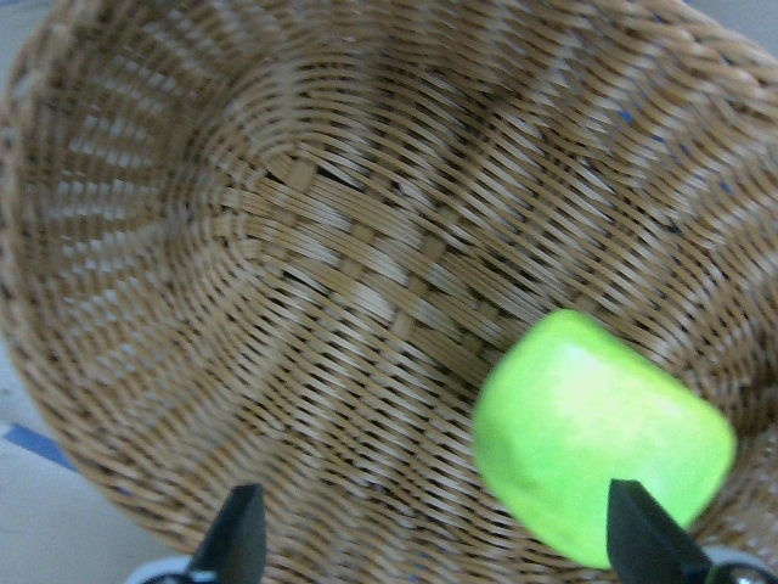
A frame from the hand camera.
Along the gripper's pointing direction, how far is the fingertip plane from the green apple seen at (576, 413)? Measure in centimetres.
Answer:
2.5 centimetres
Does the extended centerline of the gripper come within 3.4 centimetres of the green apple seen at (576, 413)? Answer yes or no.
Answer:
no
